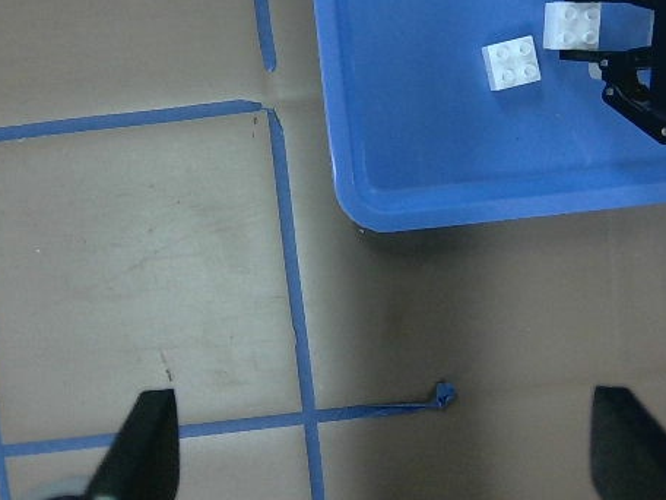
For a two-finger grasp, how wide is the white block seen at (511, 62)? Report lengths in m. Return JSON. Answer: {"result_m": 0.04}
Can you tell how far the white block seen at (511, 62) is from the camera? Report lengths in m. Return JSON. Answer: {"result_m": 0.47}
